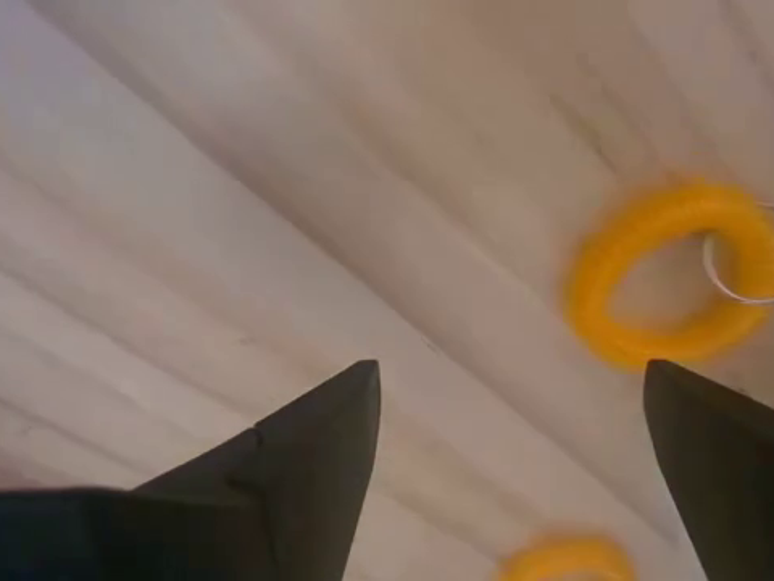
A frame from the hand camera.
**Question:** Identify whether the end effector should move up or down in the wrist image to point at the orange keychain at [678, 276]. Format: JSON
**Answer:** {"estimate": "up"}

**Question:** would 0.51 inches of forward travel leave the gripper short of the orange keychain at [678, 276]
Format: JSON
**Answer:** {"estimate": true}

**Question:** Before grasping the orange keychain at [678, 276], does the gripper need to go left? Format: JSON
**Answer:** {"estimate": false}

